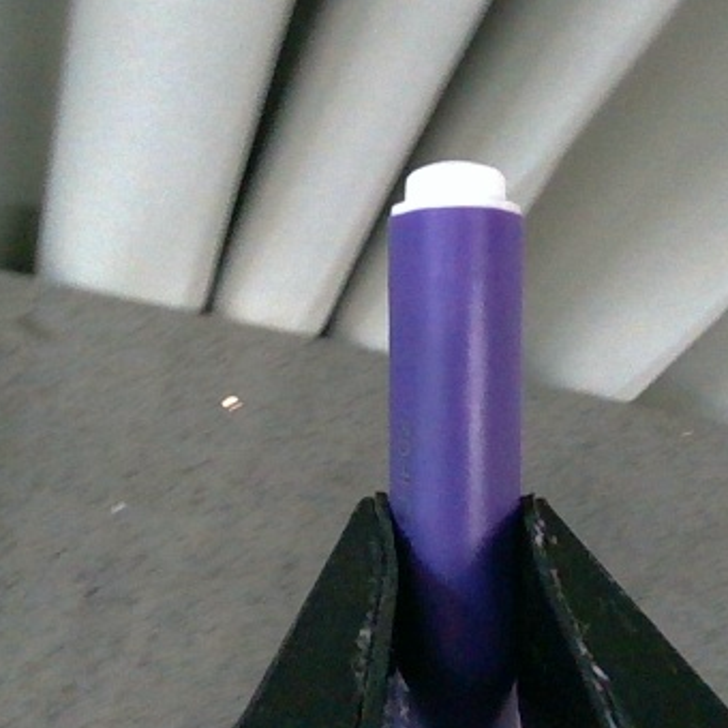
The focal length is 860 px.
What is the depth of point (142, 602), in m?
0.296
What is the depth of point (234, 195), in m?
0.358
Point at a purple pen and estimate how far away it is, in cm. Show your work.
Location: (457, 223)
Edge pixels: (392, 507), (516, 509)
Size in the image = √((516 - 392)² + (509 - 507)²) = 124 px
True size ≈ 1.3 cm
Distance = focal length · true size / size in the image = 860 · 1.3 / 124 = 9.0 cm
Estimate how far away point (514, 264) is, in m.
0.097
